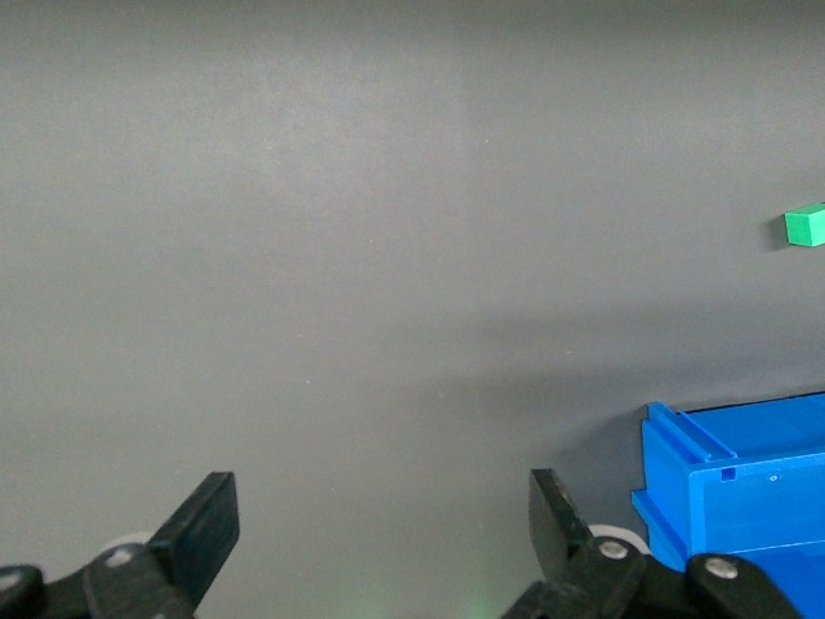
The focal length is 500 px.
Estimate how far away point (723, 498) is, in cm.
62.1
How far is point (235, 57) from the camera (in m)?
0.518
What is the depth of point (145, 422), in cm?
61.1
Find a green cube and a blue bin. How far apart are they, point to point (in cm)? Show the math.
Green cube: pixel (803, 222), depth ≈ 52.7 cm
Blue bin: pixel (735, 473), depth ≈ 45.5 cm
Difference in the image plane ≈ 27.2 cm
Depth difference = 52.7 − 45.5 = 7.2 cm
Distance = √(difference in the image plane² + depth difference²) = √(27.2² + 7.2²) = 28.1 cm
